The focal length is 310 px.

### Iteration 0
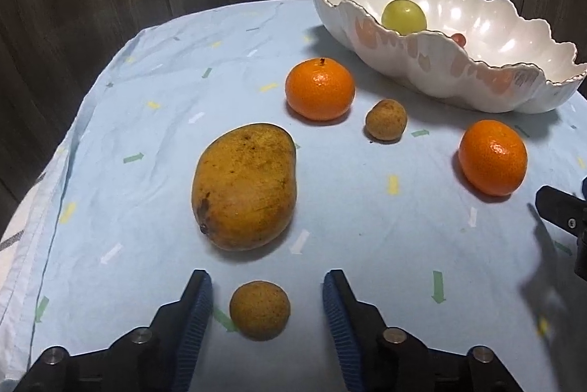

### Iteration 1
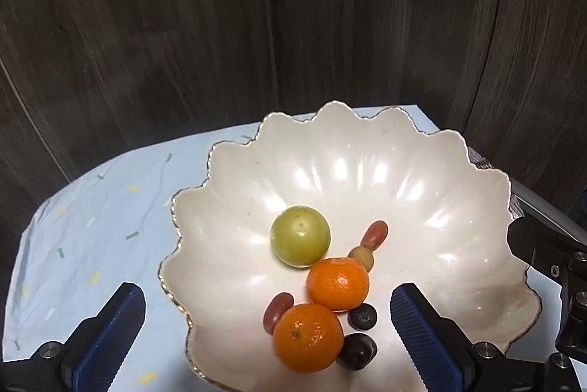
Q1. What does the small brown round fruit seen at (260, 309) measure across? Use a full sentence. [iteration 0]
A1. The width of the small brown round fruit seen at (260, 309) is 2.3 cm.

